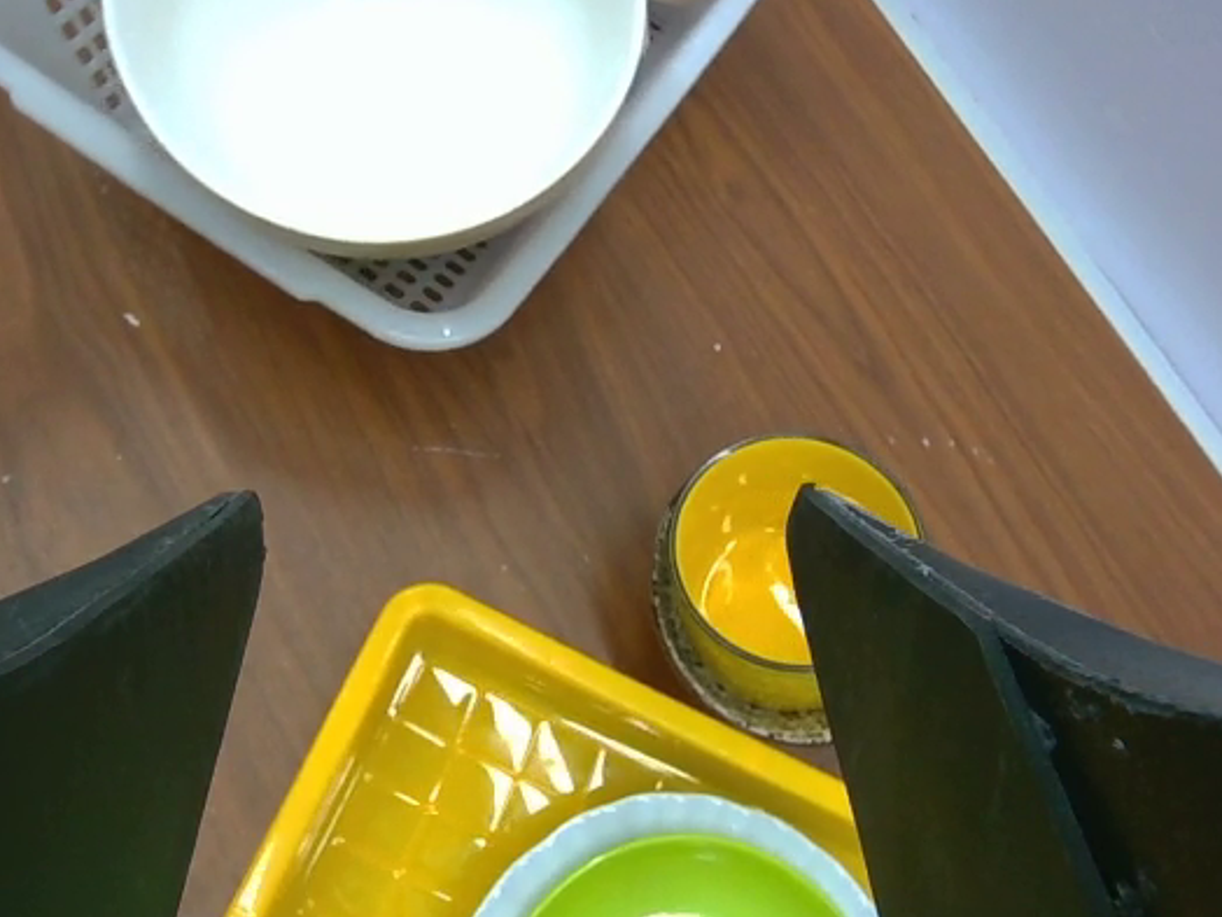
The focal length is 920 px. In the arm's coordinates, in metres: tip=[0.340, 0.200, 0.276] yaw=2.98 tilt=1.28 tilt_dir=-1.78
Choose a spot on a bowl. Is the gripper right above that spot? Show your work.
Bowl: pixel (381, 29)
Spot straight below the gripper: (435, 681)
Offset right in the picture ≈ -0.037 m
Offset up in the picture ≈ 0.242 m
Picture right, in the arm's axes = (cos(yaw), sin(yaw)) = (cos(2.98), sin(2.98)) = (-0.987, 0.161)
Picture up, in the arm's axes = (-sin(yaw), cos(yaw)) = (-0.161, -0.987)
Move = offset right × picture right + offset up × picture up = -0.037 × (-0.987, 0.161) + 0.242 × (-0.161, -0.987) = (-0.002, -0.245) m
Target = tip + move = (0.340, 0.200) + (-0.002, -0.245) = (0.338, -0.045) m
Length of the move = √((-0.002)² + (-0.245)²) = 0.245 m
Lined up (within 0.02 m)? 0.245 ≥ 0.02, so no
